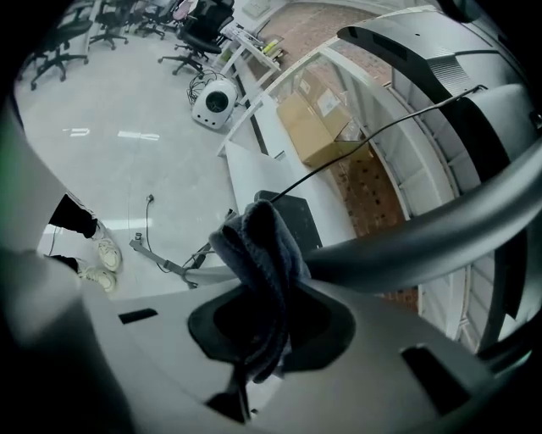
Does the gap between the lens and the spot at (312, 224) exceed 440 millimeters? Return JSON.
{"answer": false}
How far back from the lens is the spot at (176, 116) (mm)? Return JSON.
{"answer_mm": 689}
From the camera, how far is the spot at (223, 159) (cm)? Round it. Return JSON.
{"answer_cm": 91}
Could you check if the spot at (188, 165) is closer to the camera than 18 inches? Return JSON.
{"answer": false}
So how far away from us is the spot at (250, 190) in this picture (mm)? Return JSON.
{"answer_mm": 805}
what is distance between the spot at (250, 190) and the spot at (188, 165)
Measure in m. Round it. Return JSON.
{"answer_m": 0.43}
